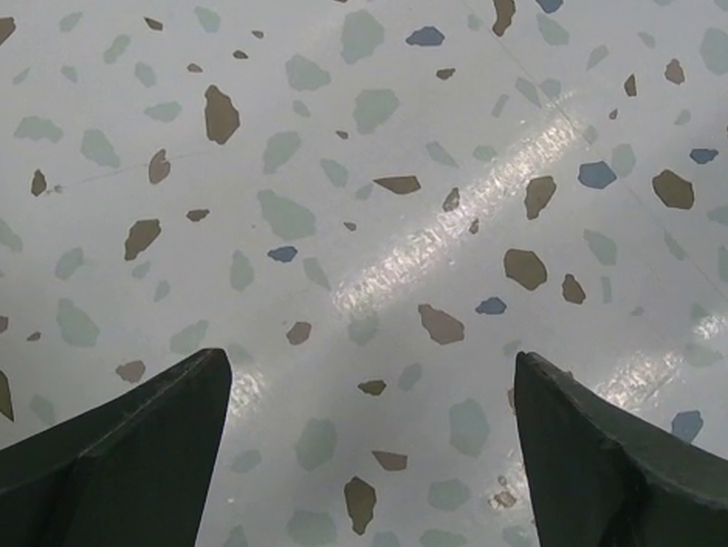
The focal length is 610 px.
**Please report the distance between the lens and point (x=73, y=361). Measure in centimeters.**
roughly 24.0cm

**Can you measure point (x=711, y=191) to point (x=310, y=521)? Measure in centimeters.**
roughly 20.8cm

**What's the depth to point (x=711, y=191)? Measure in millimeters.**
roughly 240mm

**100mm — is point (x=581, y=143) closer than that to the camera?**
no

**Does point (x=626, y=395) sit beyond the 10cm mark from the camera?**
yes

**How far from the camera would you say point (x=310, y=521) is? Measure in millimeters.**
roughly 229mm

